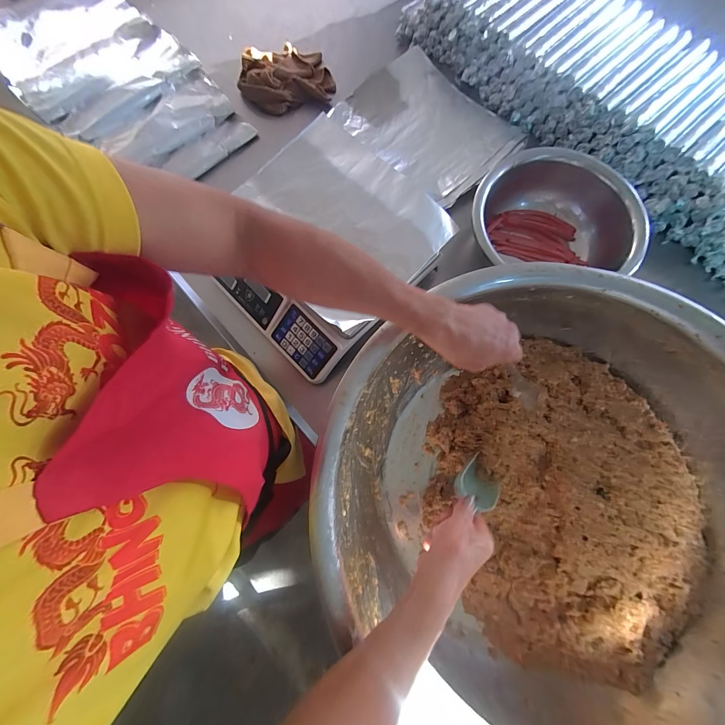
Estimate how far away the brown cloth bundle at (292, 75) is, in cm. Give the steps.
Edge pixels: (237, 83), (336, 83)
Actual span ≈ 23.0 cm
Span in pixels = 336 - 237 = 99 px
Focal length ≈ 320 px
Depth = focal length · actual span / span in pixels = 320 · 23.0 / 99 = 74.3 cm
